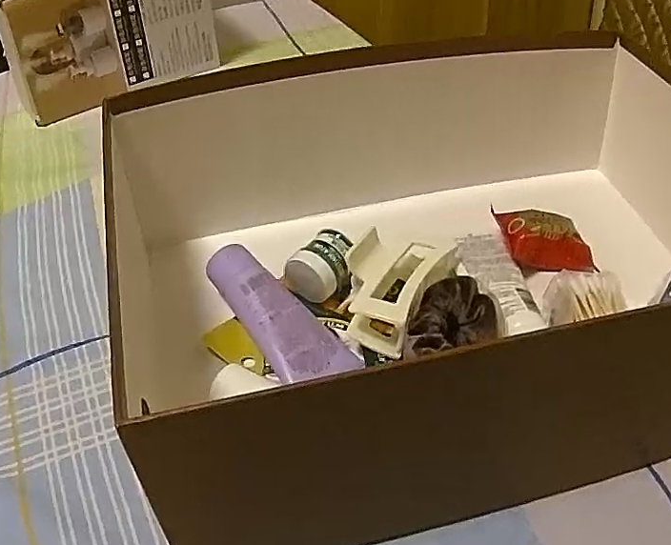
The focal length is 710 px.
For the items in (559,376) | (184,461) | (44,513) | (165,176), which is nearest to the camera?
(184,461)

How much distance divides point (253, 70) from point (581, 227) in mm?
244

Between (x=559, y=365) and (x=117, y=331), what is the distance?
165 mm

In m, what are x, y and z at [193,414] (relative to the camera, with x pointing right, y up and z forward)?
(-0.045, -0.045, 0.220)

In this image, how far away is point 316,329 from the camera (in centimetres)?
39.1

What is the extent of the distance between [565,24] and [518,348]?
94.5cm

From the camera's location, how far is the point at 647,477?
1.083 ft

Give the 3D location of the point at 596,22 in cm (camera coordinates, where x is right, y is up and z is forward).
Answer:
(41.1, 40.5, 102.5)

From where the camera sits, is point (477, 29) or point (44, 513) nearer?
point (44, 513)

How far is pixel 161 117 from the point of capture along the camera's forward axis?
0.414m

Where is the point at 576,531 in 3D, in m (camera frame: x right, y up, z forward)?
(0.118, -0.119, 0.311)

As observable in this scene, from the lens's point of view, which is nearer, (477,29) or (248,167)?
(248,167)

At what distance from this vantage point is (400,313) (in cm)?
36.8

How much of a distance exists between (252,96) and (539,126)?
0.206m

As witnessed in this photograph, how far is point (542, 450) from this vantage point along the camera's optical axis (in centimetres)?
29.2

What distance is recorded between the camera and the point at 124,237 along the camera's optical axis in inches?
13.82

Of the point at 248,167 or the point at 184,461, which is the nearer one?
the point at 184,461

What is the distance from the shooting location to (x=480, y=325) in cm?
36.0

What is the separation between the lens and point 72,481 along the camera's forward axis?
340mm

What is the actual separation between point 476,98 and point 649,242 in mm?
155

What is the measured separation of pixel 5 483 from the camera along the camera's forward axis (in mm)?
338

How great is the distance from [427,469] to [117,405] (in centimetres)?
12.6

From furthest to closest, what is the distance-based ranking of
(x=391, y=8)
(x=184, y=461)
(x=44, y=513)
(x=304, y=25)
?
(x=391, y=8), (x=304, y=25), (x=44, y=513), (x=184, y=461)
